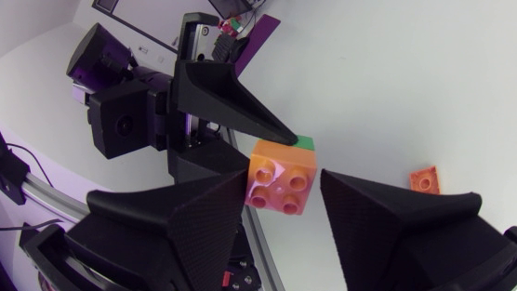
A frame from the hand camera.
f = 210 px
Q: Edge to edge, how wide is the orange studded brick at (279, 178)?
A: The span of the orange studded brick at (279, 178) from edge to edge is 3.1 centimeters.
